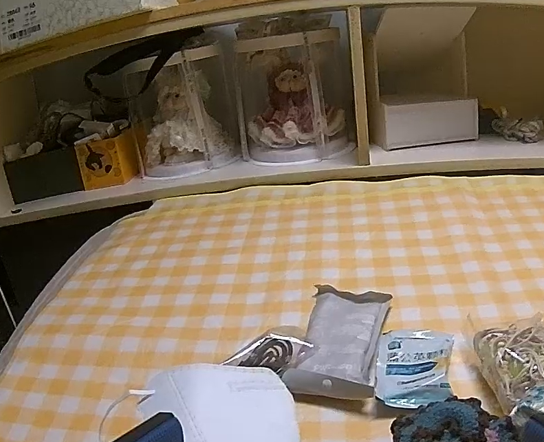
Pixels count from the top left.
Prompt: what depth is the point at (232, 307) at
(Unit: millimeters) No need to be exact. Reply in plain English.
Response: Approximately 522 mm.

Prompt: What is the direct line distance between the point at (362, 134) and the point at (183, 72)? (Unit: millimeters) No need to be exact. Reply in plain English.
Response: Just about 314 mm.

Prompt: What depth would a depth sensor at the camera report for the point at (412, 362)? (Unit: millimeters) No need to be exact. Reply in plain English.
Response: Close to 414 mm.

Prompt: Compute the depth of the point at (183, 72) in camera coordinates. (Unit: millimeters) No need to be exact. Reply in plain English.
Response: Roughly 828 mm.

Prompt: In this picture, how far from the camera is the point at (412, 93)? (Unit: millimeters) No need to be exact. Reply in plain English.
Response: Somewhere near 907 mm.

Prompt: Given the point at (229, 341) and the point at (362, 134), return the one closer to the camera. Reply in plain English.
Response: The nearer one is the point at (229, 341).

